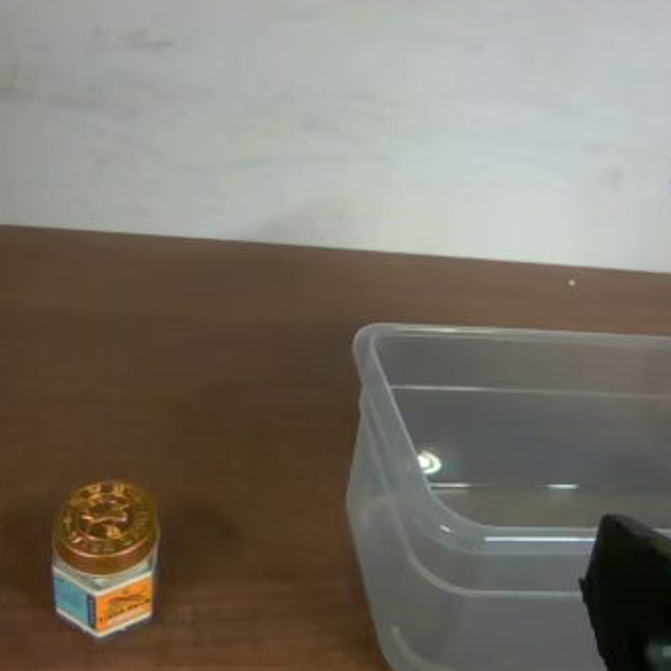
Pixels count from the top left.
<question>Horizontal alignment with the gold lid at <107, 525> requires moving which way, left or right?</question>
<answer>left</answer>
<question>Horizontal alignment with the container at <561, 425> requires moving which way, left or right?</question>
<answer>right</answer>
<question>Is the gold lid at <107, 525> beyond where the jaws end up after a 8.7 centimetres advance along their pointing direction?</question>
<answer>yep</answer>
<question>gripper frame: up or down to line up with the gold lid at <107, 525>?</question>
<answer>down</answer>
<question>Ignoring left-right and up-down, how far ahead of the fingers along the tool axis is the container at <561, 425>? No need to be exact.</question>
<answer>approx. 9 inches</answer>
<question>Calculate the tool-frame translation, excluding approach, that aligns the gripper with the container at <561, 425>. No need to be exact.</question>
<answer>right 6 inches, down 5 inches</answer>
